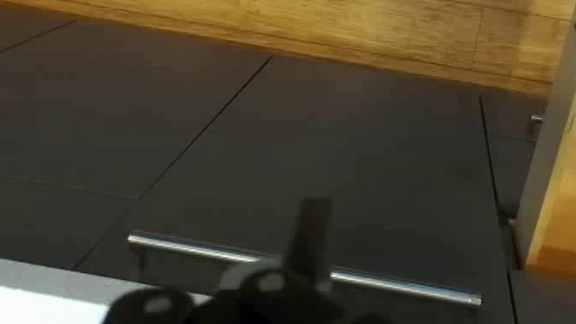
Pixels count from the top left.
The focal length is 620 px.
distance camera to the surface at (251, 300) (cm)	11.4
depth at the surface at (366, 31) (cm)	140.4
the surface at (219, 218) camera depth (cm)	76.5
